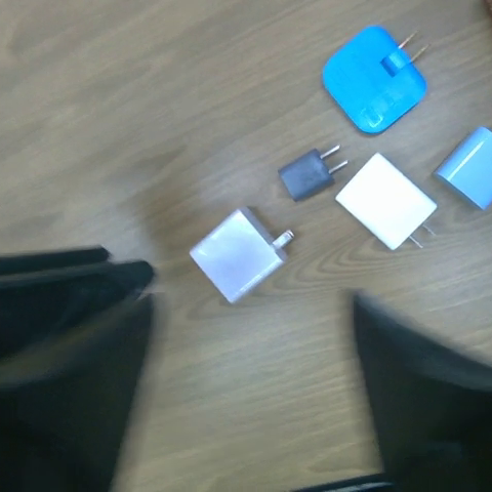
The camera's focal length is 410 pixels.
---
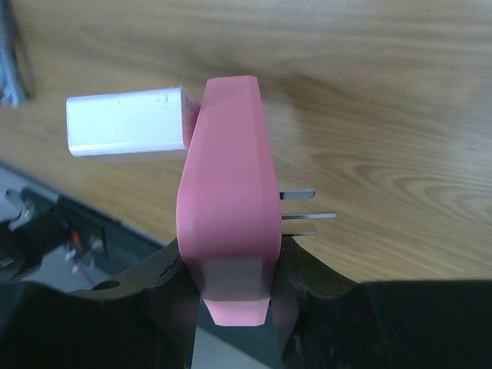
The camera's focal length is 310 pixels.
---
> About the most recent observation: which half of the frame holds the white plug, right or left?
Left
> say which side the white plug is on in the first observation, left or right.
Right
